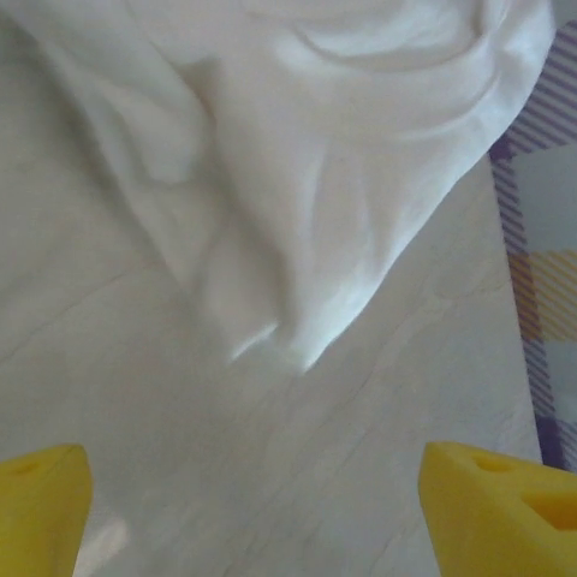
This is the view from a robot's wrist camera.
<question>Which direction and how far sideways to align the fingertips with the fabric seen at 567,159? A rough figure will do.</question>
<answer>Just about 25 cm to the right.</answer>
<question>Along the direction of approach, how far does the fabric seen at 567,159 lie ahead of the tips? A rough figure will do.</question>
<answer>I'd say 31 cm.</answer>
